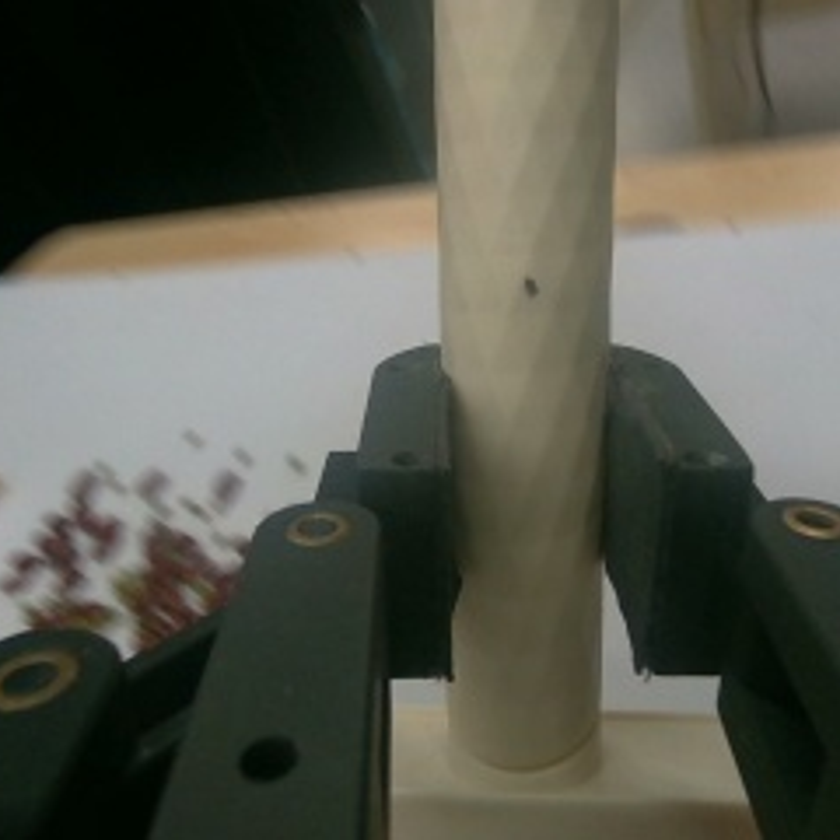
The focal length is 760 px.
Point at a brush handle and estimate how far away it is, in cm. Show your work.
Location: (523, 351)
Edge pixels: (453, 385), (603, 385)
Size in the image = 603 − 453 = 150 px
Actual size ≈ 1.8 cm
Distance from the camera = focal length × actual size ÷ size in the image = 760 × 1.8 ÷ 150 = 9.1 cm
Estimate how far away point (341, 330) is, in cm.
37.7
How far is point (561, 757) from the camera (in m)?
0.093
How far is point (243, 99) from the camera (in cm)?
135.5
